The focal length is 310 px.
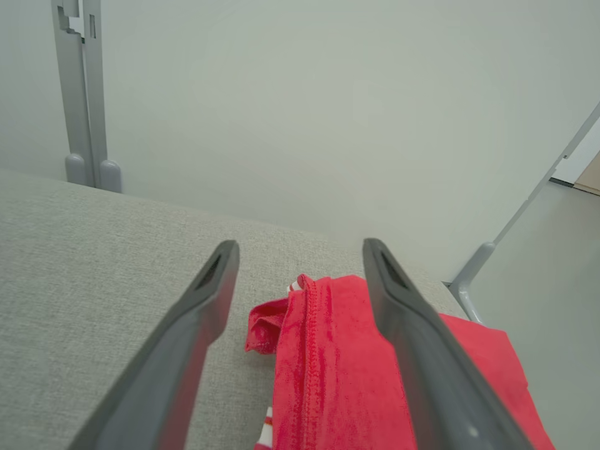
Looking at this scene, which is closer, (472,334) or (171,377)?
(171,377)

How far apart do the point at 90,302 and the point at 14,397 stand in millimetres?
71

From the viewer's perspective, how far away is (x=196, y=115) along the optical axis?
0.59 metres

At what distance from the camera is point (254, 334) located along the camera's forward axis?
0.653 feet

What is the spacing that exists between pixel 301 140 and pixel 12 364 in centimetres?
55.6

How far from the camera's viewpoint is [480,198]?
2.461 ft

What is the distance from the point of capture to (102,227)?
0.29m

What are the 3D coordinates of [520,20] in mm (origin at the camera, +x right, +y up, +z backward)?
(392, 364, -547)

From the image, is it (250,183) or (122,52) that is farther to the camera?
(250,183)

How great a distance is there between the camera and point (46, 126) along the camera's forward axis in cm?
57.2

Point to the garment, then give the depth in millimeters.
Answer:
[325, 362], 169 millimeters

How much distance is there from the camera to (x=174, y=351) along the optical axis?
0.07 meters

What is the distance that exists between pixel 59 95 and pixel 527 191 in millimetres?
1025

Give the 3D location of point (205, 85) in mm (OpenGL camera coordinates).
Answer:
(-175, 257, -557)

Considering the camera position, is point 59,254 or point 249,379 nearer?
point 249,379

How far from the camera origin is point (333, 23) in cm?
52.3

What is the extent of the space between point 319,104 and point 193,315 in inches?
22.91

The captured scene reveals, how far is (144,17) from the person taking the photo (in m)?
0.49
